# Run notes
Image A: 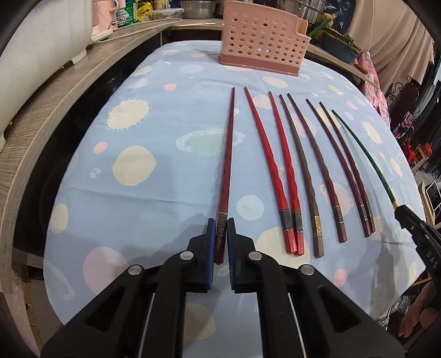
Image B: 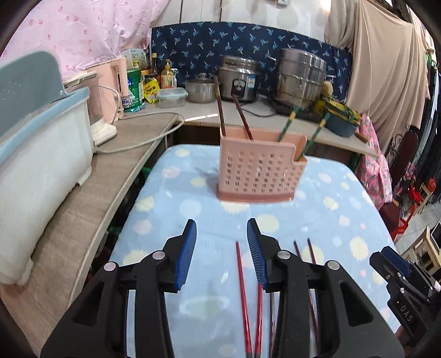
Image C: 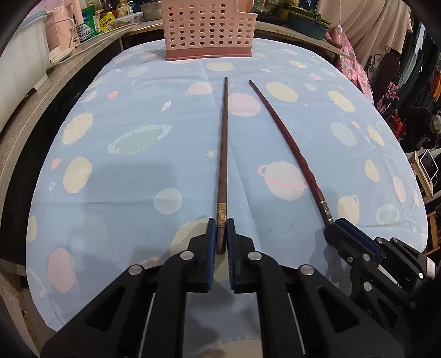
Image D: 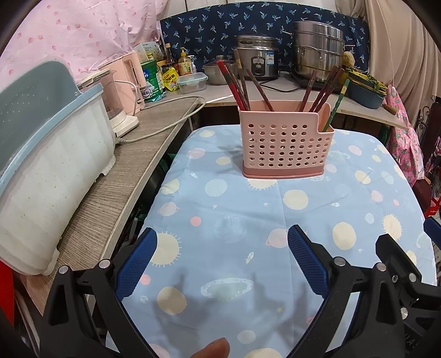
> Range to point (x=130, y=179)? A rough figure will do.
30 centimeters
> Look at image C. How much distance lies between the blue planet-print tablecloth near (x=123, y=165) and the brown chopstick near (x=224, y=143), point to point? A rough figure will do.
10 centimeters
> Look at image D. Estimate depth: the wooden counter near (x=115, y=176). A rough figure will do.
31 centimeters
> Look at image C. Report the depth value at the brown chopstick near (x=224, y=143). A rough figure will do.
16 centimeters
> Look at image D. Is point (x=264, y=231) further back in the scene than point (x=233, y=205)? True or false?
false
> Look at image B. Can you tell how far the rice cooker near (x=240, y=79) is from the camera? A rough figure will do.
77 centimeters
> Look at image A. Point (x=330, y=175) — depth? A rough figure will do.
17 centimeters
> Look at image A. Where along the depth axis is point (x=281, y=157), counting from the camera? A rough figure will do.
18 centimeters
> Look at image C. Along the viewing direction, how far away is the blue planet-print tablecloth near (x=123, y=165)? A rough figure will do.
15 centimeters
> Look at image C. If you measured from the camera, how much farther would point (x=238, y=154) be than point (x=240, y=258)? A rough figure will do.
8 centimeters
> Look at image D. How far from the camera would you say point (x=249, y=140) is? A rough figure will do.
30 centimeters
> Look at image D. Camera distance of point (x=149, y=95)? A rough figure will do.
67 centimeters
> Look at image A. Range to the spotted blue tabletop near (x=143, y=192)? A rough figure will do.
14 centimeters
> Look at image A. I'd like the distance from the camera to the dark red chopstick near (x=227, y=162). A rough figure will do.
16 centimeters
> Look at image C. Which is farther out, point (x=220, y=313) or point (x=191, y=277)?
point (x=220, y=313)
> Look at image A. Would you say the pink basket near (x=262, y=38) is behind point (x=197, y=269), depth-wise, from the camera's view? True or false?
true
